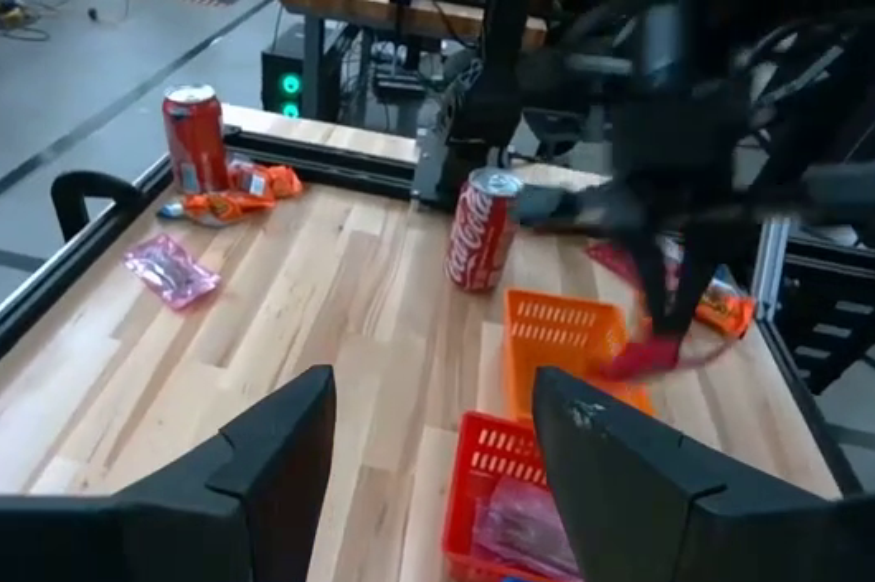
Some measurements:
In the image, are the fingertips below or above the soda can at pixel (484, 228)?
Below.
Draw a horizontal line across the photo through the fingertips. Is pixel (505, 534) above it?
No.
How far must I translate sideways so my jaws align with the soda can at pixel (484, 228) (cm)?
8.1 cm to the right.
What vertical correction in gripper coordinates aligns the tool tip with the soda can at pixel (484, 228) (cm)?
5.9 cm down.
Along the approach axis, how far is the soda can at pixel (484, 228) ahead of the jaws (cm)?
About 43.2 cm.
